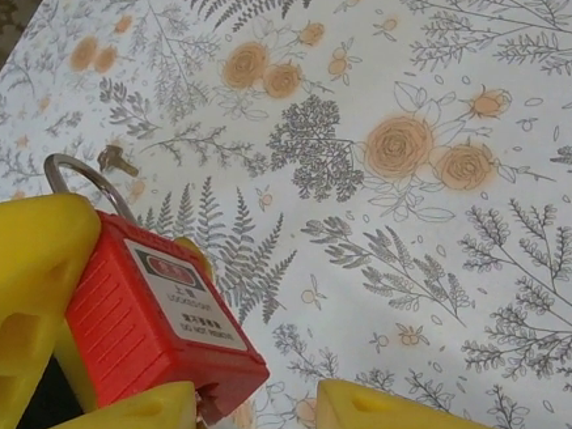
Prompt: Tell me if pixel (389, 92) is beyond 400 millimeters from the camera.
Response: No.

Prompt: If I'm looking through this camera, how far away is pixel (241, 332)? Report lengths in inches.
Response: 5.0 inches.

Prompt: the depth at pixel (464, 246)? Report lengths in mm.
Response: 276 millimeters.

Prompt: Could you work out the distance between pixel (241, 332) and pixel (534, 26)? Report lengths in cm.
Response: 26.1 centimeters.

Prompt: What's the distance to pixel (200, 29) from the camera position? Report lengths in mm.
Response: 430 millimeters.

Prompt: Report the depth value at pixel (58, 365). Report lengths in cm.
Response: 16.0 centimeters.

